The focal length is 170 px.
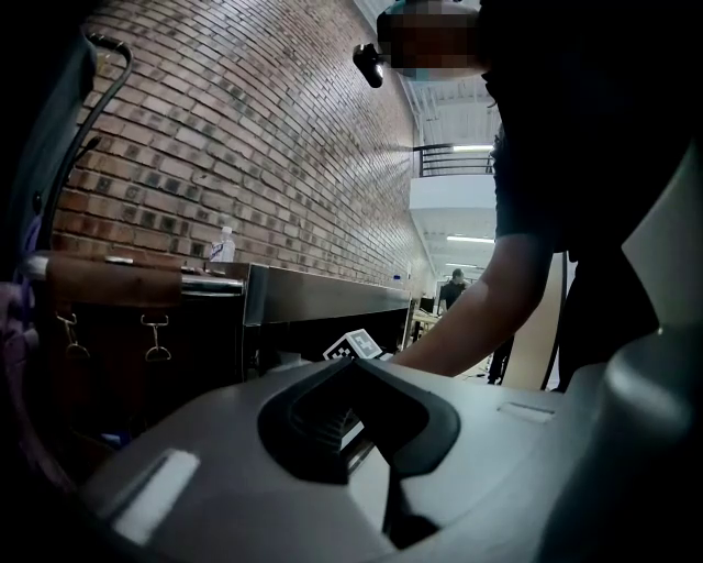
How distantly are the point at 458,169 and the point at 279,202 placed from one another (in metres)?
3.37

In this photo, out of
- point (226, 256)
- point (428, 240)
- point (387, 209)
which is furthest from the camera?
point (428, 240)

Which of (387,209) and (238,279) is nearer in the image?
(238,279)

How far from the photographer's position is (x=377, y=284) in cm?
176.8

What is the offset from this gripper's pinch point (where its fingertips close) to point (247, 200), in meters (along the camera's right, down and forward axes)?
(-0.418, -0.366, 0.447)

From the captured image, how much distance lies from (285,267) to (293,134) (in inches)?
27.12

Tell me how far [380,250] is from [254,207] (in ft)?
4.44

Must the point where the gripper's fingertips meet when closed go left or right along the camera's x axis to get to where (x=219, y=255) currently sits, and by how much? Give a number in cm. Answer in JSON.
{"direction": "left", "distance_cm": 41.0}

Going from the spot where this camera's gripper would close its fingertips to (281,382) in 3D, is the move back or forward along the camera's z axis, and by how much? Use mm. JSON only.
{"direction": "back", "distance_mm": 36}

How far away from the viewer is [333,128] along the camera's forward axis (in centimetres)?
87.9

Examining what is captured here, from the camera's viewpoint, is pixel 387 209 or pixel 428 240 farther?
pixel 428 240

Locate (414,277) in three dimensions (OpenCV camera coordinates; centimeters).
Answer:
(140.8, -4.2, 355.6)

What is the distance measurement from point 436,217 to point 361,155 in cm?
208.9

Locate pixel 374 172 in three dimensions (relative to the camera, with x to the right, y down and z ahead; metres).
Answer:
(0.216, -1.030, 1.418)

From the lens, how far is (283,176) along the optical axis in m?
0.67

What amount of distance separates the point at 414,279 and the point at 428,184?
1994 millimetres

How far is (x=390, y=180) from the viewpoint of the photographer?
1.80 metres

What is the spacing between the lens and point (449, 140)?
3168mm

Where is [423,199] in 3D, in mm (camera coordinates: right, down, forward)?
(1201, -1336, 2486)

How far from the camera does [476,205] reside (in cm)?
205.4

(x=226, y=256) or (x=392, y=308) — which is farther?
(x=392, y=308)

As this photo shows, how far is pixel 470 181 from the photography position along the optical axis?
2079 mm

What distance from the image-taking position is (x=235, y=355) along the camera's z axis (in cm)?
18.1

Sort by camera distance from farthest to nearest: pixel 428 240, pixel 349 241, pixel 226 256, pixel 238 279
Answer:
pixel 428 240 > pixel 349 241 > pixel 226 256 > pixel 238 279

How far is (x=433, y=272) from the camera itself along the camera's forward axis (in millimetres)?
5123

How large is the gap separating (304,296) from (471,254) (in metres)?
5.27

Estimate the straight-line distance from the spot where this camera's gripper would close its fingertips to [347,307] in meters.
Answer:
0.25
